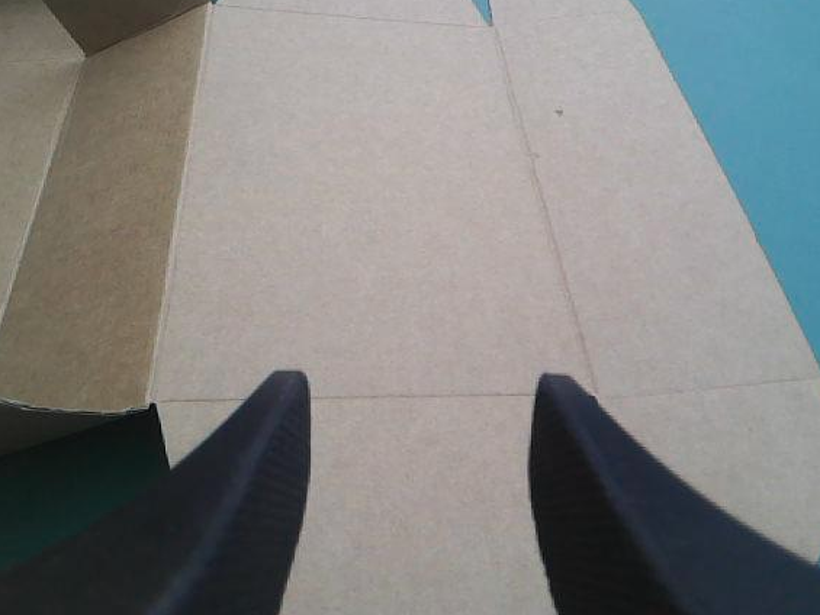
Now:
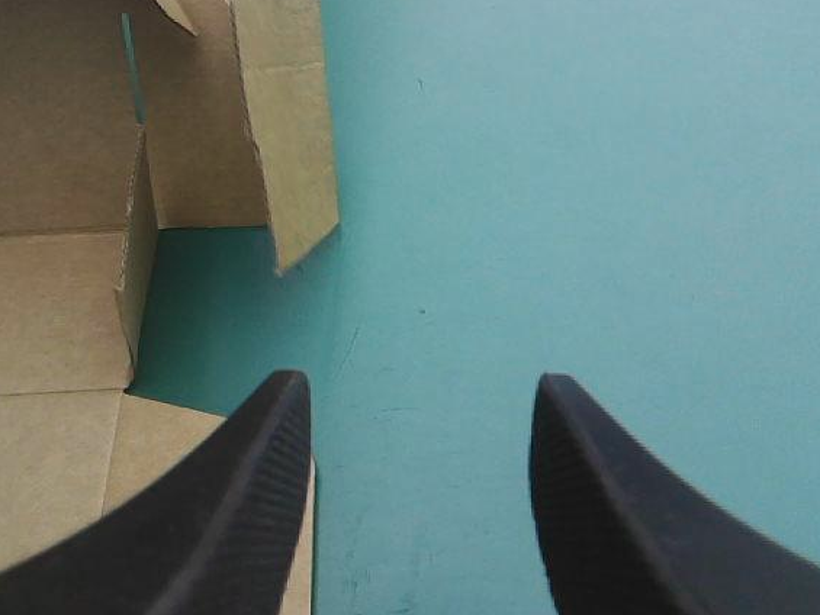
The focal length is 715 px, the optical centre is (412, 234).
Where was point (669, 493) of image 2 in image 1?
on the gripper
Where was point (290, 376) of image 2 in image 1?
on the gripper
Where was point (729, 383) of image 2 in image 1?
[690, 240]
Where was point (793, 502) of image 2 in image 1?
[758, 334]
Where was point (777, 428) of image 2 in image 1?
[738, 274]
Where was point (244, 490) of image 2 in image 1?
on the gripper
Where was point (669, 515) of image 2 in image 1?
on the gripper
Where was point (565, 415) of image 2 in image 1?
on the gripper
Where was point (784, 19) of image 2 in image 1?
out of view
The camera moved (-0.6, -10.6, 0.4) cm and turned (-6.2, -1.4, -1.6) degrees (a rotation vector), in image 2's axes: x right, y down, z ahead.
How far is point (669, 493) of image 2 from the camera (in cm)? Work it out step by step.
In image 1: it moves with the camera, so can't triangulate
Depth by eye ≈ 8.3 cm
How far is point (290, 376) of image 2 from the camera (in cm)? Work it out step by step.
In image 1: it moves with the camera, so can't triangulate
Depth by eye ≈ 11.5 cm
